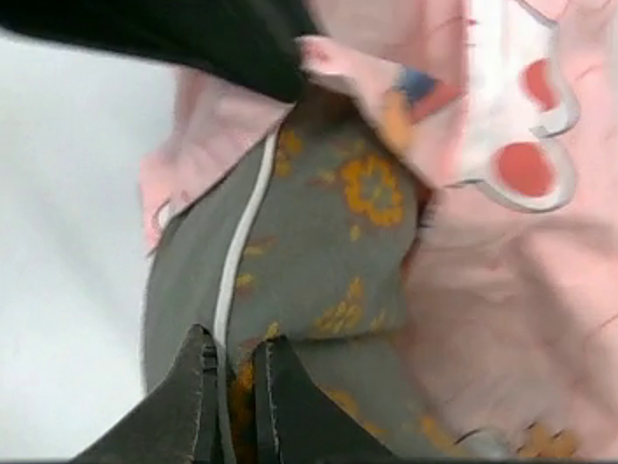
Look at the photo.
### Between the spot at (51, 149) and the spot at (300, 6), which is nearer the lens?
A: the spot at (51, 149) B: the spot at (300, 6)
B

### Between the spot at (114, 447) and the spot at (221, 226), which is nearer the lens?
A: the spot at (221, 226) B: the spot at (114, 447)
B

### Between the pillow at (335, 242) and the spot at (464, 156), which is nearer the lens?
A: the spot at (464, 156) B: the pillow at (335, 242)
B

### Between the spot at (305, 286) and the spot at (72, 438), which is nearer the lens?
A: the spot at (72, 438) B: the spot at (305, 286)
B

### What is the distance between the spot at (221, 226) and the pillow at (335, 242), measured point to point?
A: 3cm B: 4cm
A

